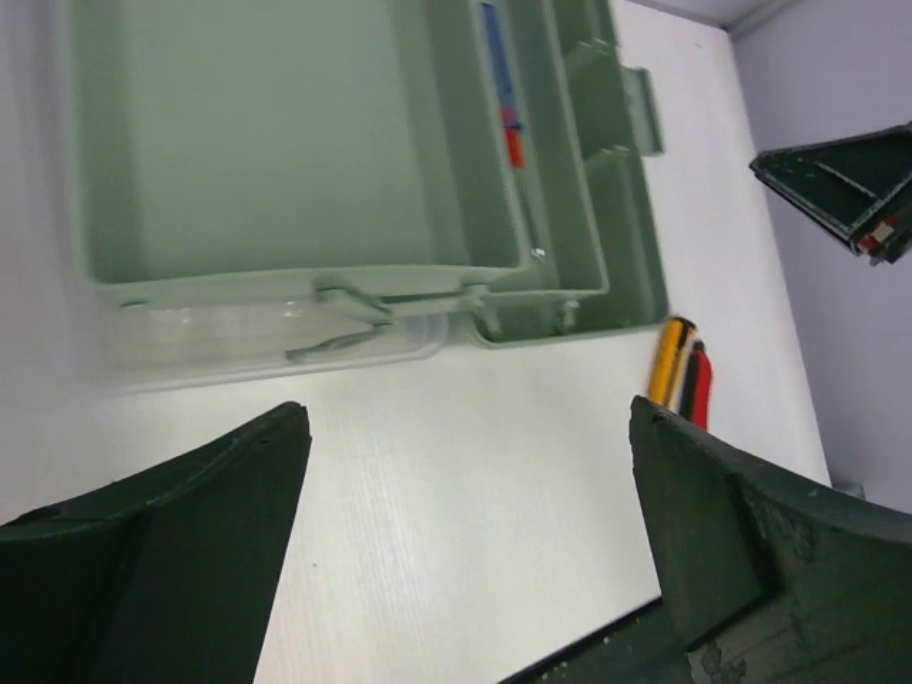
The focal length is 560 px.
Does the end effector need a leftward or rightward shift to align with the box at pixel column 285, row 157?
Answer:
Left
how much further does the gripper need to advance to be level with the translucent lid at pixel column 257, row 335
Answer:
0.186 meters
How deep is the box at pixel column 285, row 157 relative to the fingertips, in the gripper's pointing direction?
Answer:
0.138 meters
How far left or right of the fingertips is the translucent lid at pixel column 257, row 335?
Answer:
Left 0.155 meters
